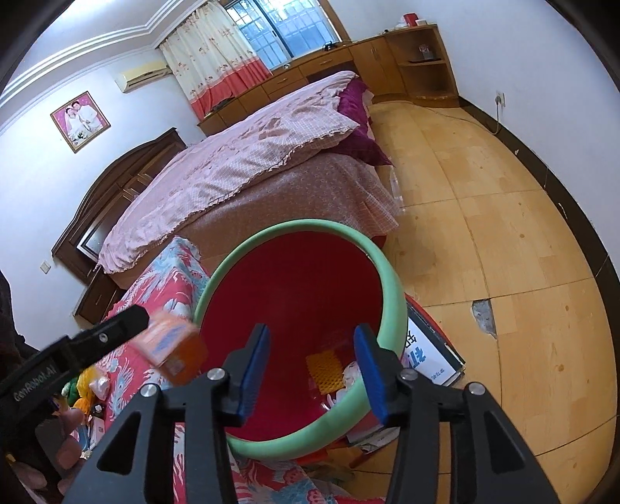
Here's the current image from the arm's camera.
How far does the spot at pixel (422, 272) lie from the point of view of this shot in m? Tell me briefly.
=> Depth: 0.742m.
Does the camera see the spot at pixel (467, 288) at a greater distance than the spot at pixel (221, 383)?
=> Yes.
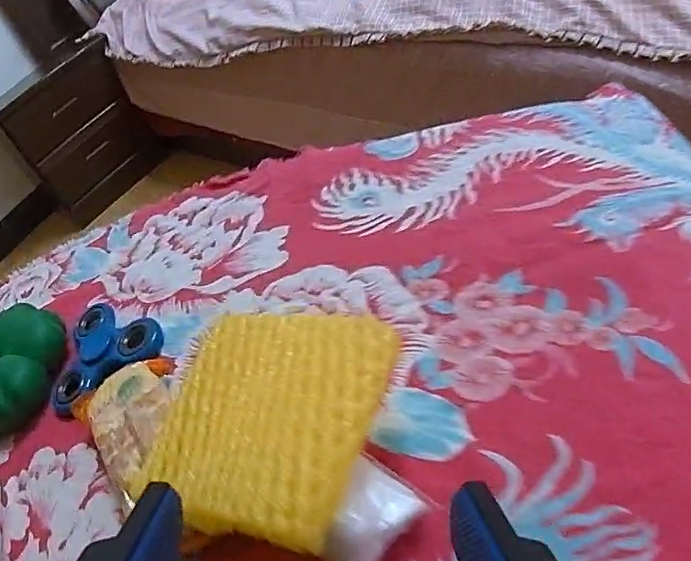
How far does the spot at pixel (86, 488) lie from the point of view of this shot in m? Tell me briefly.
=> Depth: 0.205m.
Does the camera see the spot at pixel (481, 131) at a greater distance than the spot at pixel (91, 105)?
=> No.
